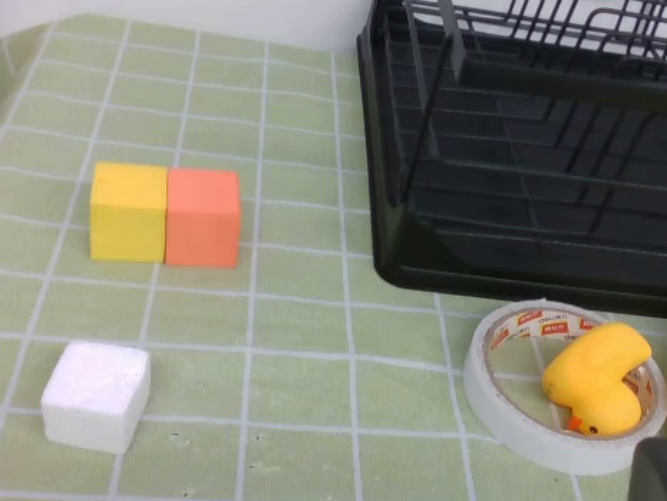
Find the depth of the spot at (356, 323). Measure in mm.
451 mm.

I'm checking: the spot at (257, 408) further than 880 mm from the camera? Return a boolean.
False

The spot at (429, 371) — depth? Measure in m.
0.431 m.

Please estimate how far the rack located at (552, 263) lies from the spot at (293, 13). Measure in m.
0.344 m.

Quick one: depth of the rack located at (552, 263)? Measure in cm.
47.8 cm.

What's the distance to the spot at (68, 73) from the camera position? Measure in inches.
23.8 in.

